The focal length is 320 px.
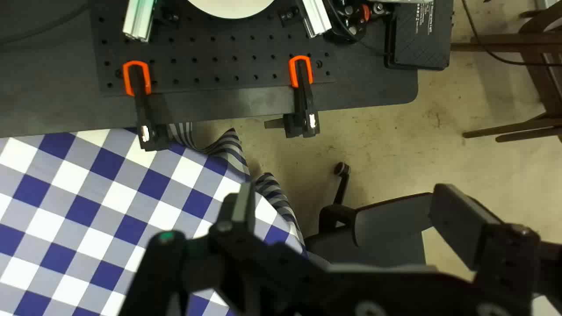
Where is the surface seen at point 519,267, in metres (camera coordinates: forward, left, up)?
(0.090, -0.066, -0.030)

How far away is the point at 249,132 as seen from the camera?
1405 millimetres

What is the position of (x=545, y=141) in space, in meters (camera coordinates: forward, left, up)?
(1.775, -1.445, 0.096)

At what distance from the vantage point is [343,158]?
4.982 feet

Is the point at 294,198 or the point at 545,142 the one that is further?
the point at 545,142

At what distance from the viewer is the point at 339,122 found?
1.496 meters

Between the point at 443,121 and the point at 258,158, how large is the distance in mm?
955

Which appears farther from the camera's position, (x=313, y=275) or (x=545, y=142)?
(x=545, y=142)

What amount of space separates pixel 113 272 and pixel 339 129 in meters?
1.149

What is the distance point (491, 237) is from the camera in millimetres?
111

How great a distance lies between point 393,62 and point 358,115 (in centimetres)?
108.3

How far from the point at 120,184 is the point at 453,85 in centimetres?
160.7

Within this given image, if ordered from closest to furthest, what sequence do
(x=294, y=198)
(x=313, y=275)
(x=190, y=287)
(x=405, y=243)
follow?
1. (x=313, y=275)
2. (x=190, y=287)
3. (x=405, y=243)
4. (x=294, y=198)

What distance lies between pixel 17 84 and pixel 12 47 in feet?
0.128

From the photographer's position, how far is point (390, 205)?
803 mm

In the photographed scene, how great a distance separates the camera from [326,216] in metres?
1.095

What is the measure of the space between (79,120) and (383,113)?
1381 mm

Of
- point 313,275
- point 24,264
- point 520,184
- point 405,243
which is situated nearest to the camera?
point 313,275

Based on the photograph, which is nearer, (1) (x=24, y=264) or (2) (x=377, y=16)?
(2) (x=377, y=16)

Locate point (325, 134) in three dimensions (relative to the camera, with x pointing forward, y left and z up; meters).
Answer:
(1.487, -0.197, 0.115)

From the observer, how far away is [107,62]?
36.3 centimetres

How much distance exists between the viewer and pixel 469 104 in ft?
5.396

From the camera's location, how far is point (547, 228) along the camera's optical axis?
6.044ft
